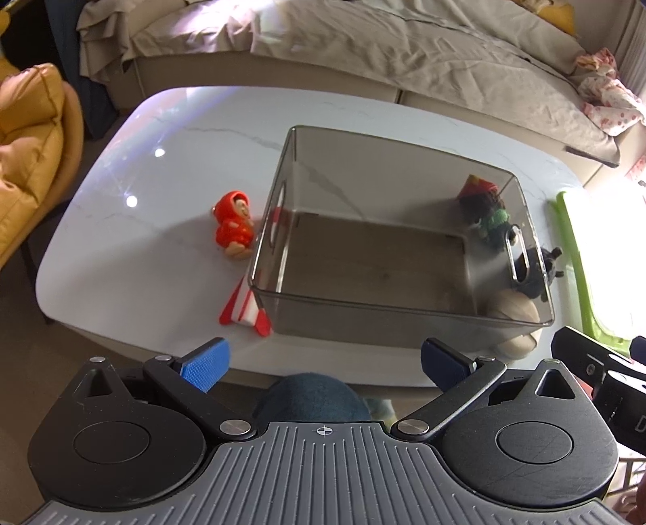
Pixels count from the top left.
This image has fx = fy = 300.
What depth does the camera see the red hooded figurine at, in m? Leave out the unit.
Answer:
0.382
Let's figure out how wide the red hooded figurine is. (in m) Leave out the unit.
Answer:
0.048
